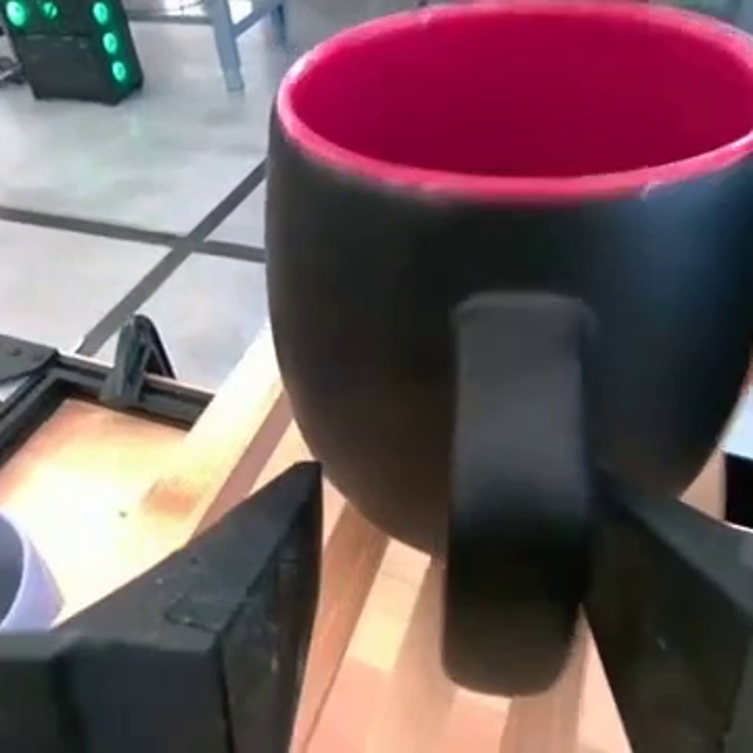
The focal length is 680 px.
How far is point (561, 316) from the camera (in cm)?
9.2
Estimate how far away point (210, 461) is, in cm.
19.7
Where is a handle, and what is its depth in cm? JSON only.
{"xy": [521, 498], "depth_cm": 8.1}
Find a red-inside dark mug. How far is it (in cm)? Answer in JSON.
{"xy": [532, 149], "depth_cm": 15.2}
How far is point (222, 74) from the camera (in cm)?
309.3
